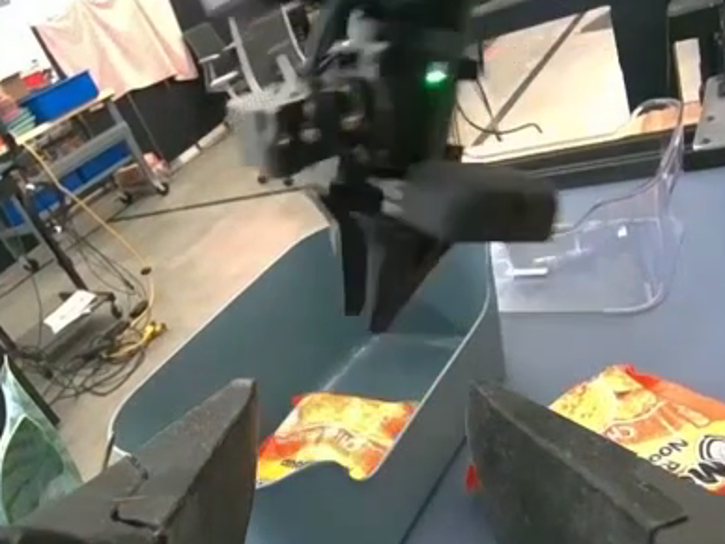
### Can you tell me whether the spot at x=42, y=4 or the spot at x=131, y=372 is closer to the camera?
spot at x=131, y=372

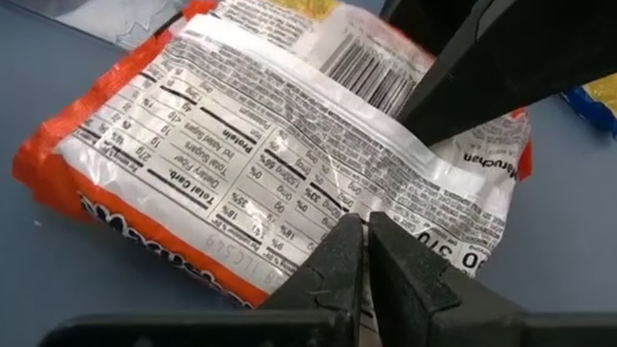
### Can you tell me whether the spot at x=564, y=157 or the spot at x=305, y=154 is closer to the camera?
spot at x=305, y=154

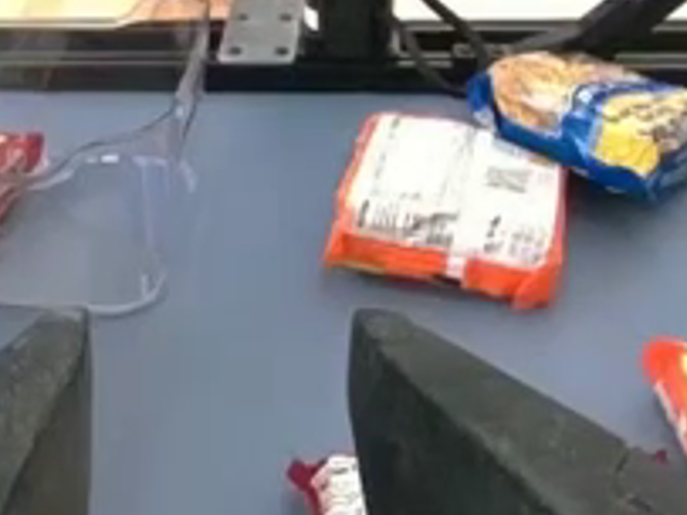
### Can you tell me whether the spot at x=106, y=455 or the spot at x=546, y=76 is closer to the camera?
spot at x=106, y=455

